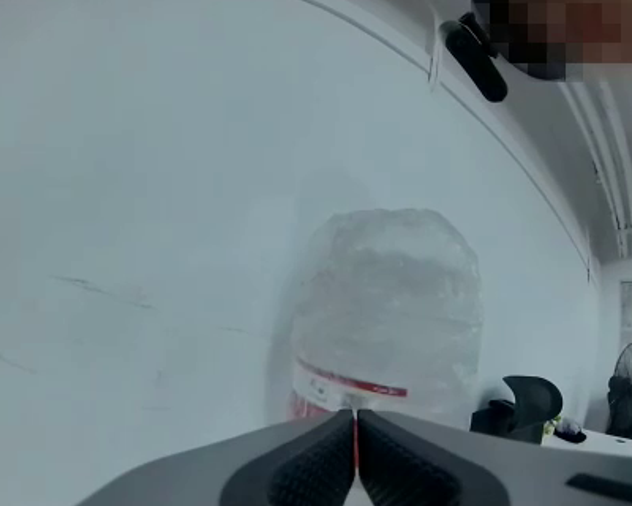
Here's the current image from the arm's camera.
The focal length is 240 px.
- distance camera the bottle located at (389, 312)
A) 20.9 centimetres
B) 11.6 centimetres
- A
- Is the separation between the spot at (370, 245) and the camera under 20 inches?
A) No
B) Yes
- B
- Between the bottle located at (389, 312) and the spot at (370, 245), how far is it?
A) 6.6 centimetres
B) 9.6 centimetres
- A
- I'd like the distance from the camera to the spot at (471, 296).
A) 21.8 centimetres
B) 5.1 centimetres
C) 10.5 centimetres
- A
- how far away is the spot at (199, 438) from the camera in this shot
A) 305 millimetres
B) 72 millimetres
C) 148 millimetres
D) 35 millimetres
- A
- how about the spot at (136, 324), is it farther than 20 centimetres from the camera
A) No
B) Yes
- B
